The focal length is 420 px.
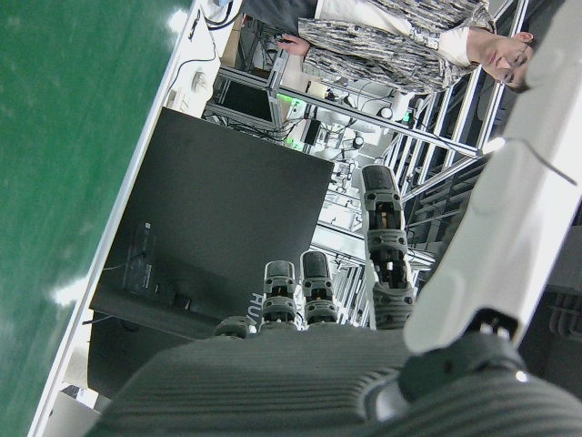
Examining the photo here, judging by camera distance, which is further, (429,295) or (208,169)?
(208,169)

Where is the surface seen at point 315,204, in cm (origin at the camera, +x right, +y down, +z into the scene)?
(3.1, -2.3, 57.2)

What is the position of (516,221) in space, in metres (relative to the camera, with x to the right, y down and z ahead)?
(0.036, 0.000, 0.067)

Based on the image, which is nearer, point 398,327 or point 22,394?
point 398,327

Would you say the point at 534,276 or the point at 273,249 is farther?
the point at 273,249

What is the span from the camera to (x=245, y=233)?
0.599 m

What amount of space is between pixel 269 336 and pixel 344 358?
0.72 inches

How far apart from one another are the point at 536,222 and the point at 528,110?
2.0cm

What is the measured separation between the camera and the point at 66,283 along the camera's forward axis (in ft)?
0.801

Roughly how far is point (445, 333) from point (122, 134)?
22.9 cm

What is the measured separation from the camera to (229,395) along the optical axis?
0.244ft

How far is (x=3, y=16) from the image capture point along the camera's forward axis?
0.133 metres

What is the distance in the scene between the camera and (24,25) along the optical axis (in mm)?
143

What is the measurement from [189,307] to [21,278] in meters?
0.452

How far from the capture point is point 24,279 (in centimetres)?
19.8

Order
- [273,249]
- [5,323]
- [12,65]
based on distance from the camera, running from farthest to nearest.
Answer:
[273,249] → [5,323] → [12,65]

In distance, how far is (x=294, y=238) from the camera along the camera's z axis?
23.04 inches

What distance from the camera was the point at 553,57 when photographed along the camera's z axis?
0.241ft

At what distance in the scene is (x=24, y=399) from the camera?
240mm

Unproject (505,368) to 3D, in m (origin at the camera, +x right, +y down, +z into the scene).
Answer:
(0.032, 0.022, 0.063)

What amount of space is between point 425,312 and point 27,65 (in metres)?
0.158

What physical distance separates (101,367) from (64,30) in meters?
0.726

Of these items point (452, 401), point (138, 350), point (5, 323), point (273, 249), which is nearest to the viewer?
point (452, 401)
